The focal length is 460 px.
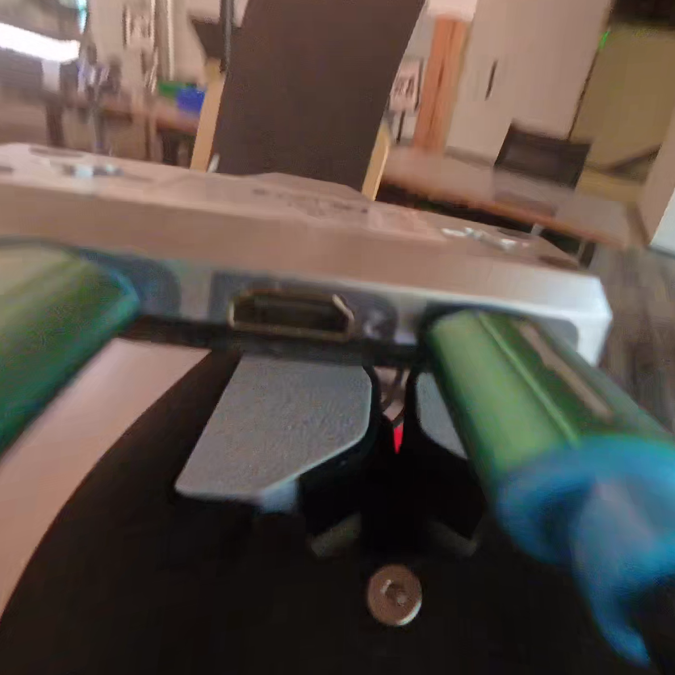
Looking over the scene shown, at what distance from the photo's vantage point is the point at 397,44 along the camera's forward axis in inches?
22.57

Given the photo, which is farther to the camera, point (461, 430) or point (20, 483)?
point (20, 483)

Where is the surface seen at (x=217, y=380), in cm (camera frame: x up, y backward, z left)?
(-0.7, -8.6, 2.0)

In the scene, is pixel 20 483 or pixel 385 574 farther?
pixel 20 483

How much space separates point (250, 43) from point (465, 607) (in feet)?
2.651

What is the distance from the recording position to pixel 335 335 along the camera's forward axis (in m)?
0.075

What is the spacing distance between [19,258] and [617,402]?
7.6 centimetres

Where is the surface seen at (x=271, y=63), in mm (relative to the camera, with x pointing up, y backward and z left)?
(420, -666, 98)

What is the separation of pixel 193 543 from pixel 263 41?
0.777 meters

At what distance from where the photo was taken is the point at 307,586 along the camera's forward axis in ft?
0.181

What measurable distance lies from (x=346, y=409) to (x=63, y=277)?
4.4 cm

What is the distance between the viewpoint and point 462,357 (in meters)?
0.064

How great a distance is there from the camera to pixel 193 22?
6.314 ft

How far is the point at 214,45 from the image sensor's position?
199.6 centimetres

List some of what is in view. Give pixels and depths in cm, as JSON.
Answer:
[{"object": "silver HDMI switch", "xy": [261, 223], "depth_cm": 7.3}]

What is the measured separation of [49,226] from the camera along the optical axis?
0.067m

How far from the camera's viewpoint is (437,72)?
2.478 m
